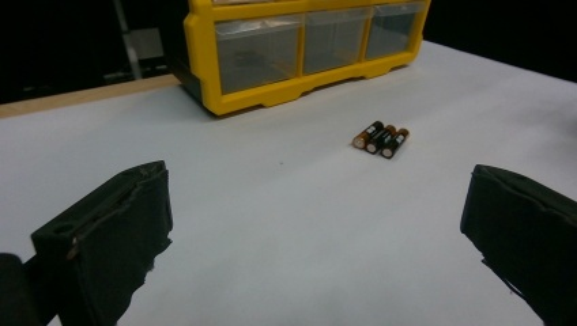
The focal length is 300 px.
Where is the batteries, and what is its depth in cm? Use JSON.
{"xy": [380, 139], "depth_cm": 31.3}
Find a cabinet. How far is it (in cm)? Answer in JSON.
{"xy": [300, 52], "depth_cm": 37.9}
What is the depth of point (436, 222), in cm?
24.3
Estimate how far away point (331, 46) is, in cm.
40.9
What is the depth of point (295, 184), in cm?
27.1
